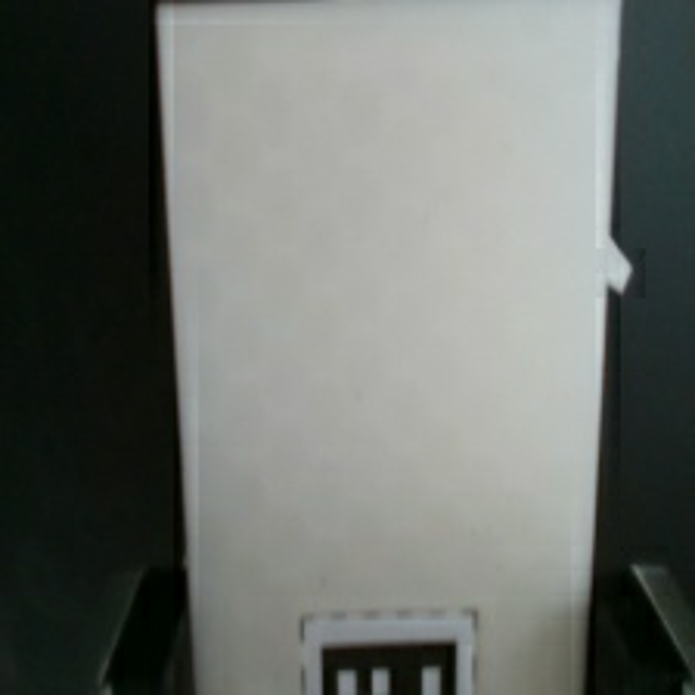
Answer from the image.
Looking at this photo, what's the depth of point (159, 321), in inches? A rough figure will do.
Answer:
9 in.
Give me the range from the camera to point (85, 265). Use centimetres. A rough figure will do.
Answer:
22 cm.
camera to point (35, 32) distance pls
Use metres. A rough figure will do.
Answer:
0.21 m.
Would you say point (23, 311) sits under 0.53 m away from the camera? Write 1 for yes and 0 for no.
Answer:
1
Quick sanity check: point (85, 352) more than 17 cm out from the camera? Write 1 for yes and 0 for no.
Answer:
1
